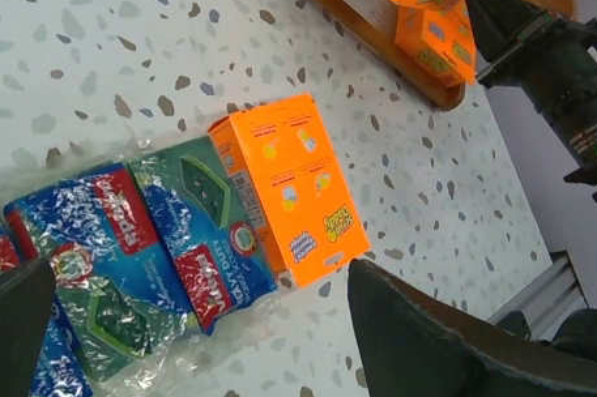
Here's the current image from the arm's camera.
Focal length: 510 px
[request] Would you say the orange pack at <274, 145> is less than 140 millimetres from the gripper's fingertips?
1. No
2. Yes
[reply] 1
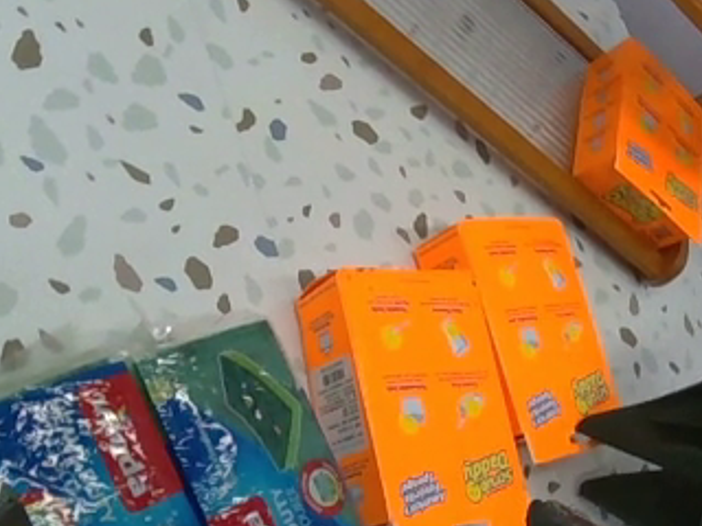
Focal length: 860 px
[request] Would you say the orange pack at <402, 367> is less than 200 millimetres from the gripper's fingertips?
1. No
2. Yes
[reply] 1
